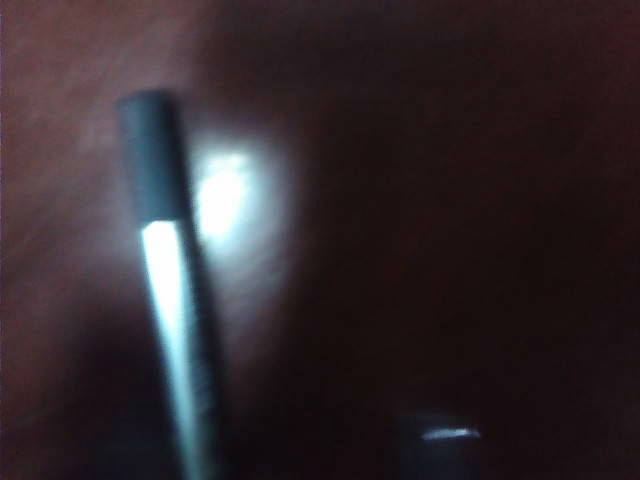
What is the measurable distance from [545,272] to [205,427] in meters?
0.078

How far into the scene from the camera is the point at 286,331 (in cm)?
9.7

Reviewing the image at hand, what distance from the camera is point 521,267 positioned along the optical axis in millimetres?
94

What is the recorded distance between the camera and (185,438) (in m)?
0.087

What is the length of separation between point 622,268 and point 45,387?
0.126 meters

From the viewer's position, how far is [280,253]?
0.093 meters

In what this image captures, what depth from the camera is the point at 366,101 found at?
8.6cm

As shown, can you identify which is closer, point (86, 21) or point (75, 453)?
point (86, 21)

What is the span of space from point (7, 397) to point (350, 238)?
0.085 meters

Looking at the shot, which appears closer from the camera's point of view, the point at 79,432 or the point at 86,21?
the point at 86,21

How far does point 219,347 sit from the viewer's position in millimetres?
95

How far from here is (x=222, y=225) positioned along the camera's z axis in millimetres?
90

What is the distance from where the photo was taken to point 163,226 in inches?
3.46

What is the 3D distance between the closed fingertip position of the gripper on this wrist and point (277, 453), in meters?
0.012

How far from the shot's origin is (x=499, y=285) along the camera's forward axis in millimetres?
95

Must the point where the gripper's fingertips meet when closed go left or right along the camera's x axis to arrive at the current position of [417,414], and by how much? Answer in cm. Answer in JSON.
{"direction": "right", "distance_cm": 2.9}

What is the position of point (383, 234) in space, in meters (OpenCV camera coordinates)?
(0.011, -0.001, 0.092)

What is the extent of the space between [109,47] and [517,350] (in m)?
0.101

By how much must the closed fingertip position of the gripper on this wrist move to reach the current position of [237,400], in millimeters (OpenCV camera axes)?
(-10, -4, 3)

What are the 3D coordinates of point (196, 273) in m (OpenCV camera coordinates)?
(-0.026, 0.006, 0.090)

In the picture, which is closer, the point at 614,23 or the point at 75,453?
the point at 614,23

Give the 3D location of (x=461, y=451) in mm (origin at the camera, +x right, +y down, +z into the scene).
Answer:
(30, 47, 103)

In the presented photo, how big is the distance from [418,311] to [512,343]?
0.022 metres
